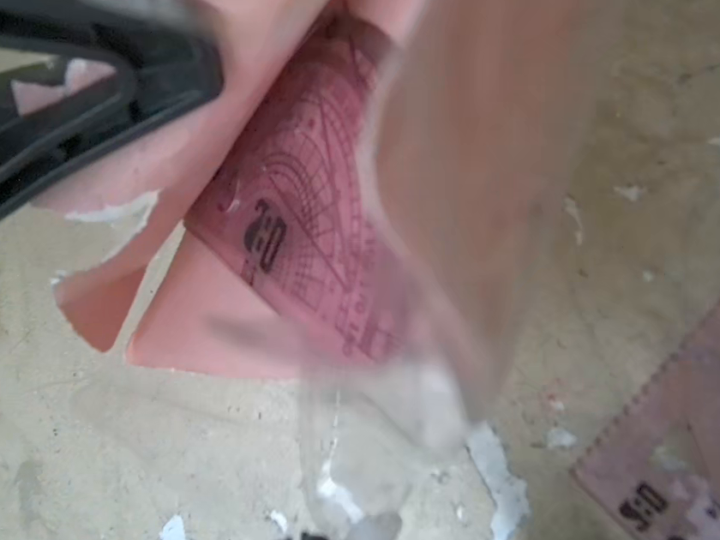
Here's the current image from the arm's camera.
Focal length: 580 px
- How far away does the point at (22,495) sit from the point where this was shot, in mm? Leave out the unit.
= 207
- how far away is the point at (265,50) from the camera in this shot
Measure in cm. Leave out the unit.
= 9.0
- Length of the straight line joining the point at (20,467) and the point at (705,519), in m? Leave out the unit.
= 0.217
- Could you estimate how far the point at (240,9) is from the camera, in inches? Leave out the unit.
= 3.3
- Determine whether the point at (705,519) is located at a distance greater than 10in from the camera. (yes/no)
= No
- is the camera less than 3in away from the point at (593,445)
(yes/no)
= No
